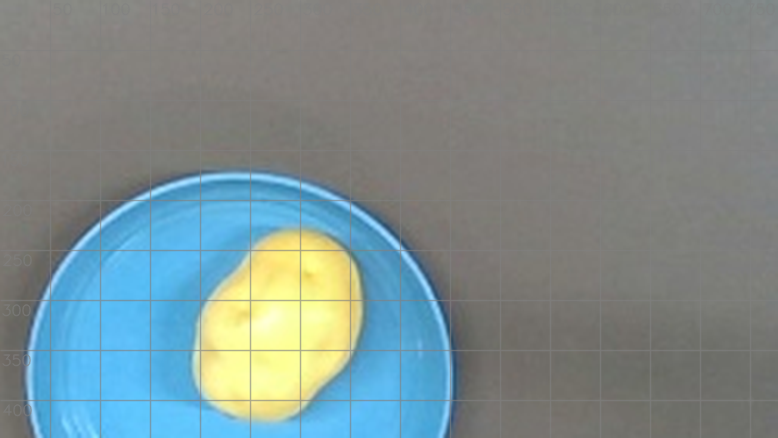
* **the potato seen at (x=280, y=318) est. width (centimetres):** 9.2
